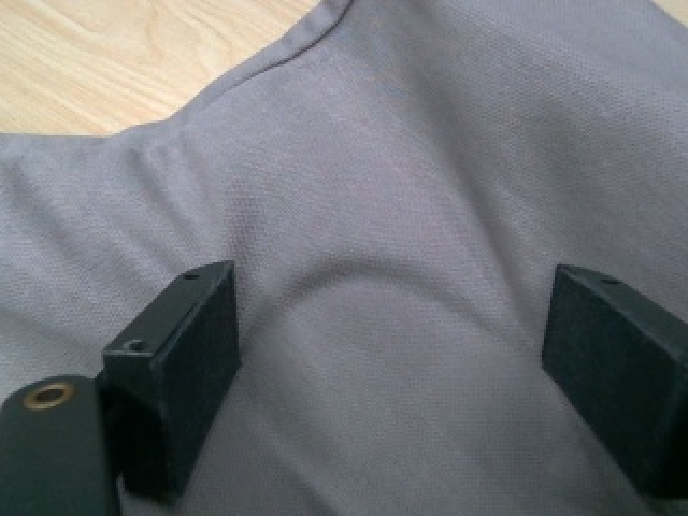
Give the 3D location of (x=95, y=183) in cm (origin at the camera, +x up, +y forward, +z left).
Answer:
(1.8, 11.4, 6.1)

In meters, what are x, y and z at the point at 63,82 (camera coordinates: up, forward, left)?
(0.060, 0.159, 0.096)

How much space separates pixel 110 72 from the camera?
0.163m

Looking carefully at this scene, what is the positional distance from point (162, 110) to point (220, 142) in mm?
41

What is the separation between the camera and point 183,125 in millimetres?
134

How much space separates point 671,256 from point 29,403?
11.8 cm

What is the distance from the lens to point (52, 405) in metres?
0.060

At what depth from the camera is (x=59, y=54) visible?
167mm

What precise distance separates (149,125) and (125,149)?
28mm

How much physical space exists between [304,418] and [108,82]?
0.448 feet

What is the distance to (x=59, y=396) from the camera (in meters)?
0.063

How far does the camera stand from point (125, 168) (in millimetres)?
120

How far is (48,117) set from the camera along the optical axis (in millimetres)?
151

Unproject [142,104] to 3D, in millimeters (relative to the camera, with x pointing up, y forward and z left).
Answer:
(51, 155, 67)

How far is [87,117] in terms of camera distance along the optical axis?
151mm

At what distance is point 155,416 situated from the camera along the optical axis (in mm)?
65
